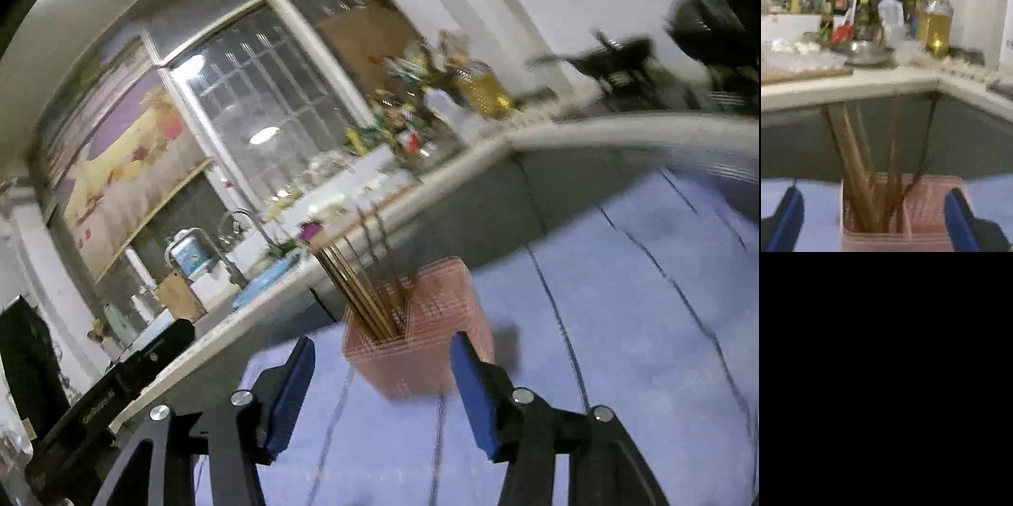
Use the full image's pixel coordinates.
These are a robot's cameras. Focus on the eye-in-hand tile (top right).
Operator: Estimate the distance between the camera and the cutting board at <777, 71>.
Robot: Its depth is about 767 mm.
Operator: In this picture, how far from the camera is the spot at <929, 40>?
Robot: Looks like 1184 mm.
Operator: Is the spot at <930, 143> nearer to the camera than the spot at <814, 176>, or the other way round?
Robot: The spot at <814, 176> is closer.
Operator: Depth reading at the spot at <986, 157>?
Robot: That's 906 mm.
